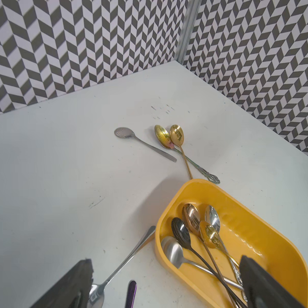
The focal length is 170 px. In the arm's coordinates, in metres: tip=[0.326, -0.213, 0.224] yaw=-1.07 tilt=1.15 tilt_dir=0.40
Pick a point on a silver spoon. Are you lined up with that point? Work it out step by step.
Silver spoon: pixel (123, 263)
Spot straight below the gripper: (127, 293)
Error right in the image: about -0.011 m
Error up in the image: about 0.037 m
Image right, in the arm's axes = (cos(yaw), sin(yaw)) = (cos(-1.07), sin(-1.07)) = (0.480, -0.877)
Image up, in the arm's axes = (-sin(yaw), cos(yaw)) = (0.877, 0.480)
Move = error right * image right + error up * image up = -0.011 * (0.480, -0.877) + 0.037 * (0.877, 0.480) = (0.027, 0.027) m
New position = tip + move = (0.326, -0.213) + (0.027, 0.027) = (0.353, -0.186) m
Length of the move = sqrt(0.027^2 + 0.027^2) = 0.038 m
Lined up (within 0.02 m)? 0.038 >= 0.02, so no
